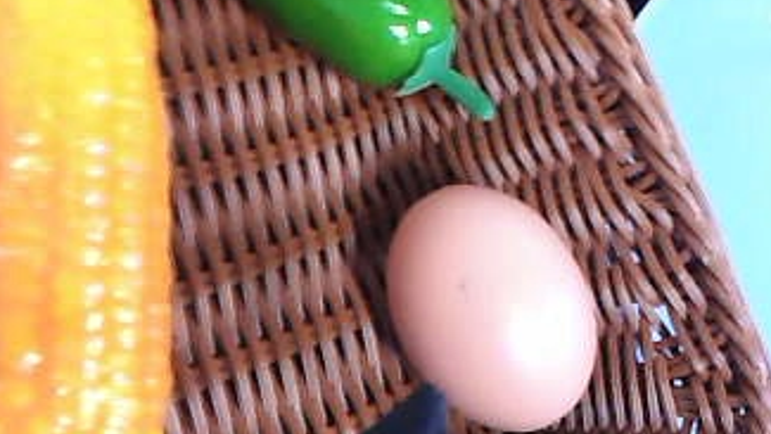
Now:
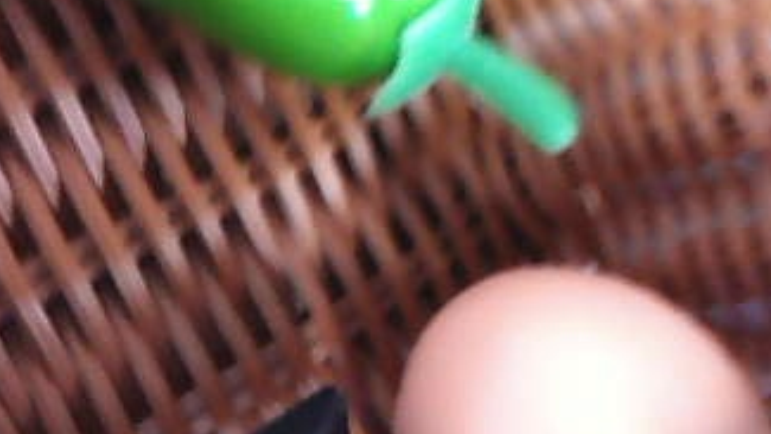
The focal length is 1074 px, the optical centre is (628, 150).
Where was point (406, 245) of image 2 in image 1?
[379, 196]
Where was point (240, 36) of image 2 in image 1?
[341, 49]
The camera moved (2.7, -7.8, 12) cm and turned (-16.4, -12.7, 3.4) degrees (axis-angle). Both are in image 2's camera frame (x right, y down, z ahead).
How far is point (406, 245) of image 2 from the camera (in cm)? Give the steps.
Match in image 1: (379, 196)
Lens distortion: small
With the camera's turn undone = (379, 196) rotated by (16.4, 12.7, -3.4) degrees = (613, -107)
Parallax in y = -107 − 245 = -352 px
Pixels from centre = -107 − 150 = -257 px
Depth = (focal length × move down − pixels from centre × move ahead) ÷ parallax = (1074 × (-7.8) − (-257) × 12) ÷ (-352) = (-8377.2 − (-3084)) ÷ (-352) = -5293.2 ÷ (-352) = 15.0 cm
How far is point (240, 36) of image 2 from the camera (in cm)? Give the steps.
Match in image 1: (341, 49)
Lens distortion: small
With the camera's turn undone = (341, 49) rotated by (16.4, 12.7, -3.4) degrees = (561, -259)
Parallax in x = 561 − 240 = 321 px
Pixels from centre = 561 − 628 = -67 px
Depth = (focal length × move right − pixels from centre × move ahead) ÷ parallax = (1074 × 2.7 − (-67) × 12) ÷ 321 = (2899.8 − (-804)) ÷ 321 = 3703.8 ÷ 321 = 11.5 cm
